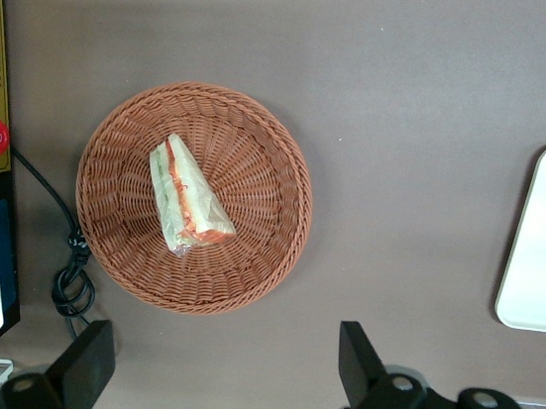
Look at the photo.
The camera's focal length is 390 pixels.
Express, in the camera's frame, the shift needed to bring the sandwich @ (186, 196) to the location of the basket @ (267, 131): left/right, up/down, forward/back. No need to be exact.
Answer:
right 89 millimeters, up 77 millimeters, forward 28 millimeters
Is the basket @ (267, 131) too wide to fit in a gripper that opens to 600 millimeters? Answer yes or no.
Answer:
no
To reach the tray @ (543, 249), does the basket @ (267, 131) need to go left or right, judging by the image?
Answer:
right
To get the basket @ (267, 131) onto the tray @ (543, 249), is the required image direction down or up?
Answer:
down
